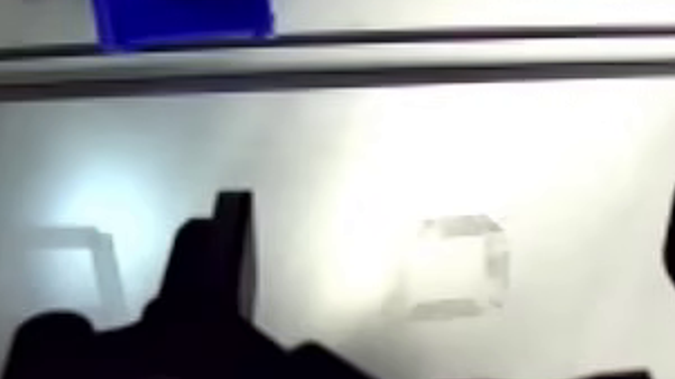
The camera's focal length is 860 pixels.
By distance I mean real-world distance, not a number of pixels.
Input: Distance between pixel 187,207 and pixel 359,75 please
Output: approximately 156 millimeters
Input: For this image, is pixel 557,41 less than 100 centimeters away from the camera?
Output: yep
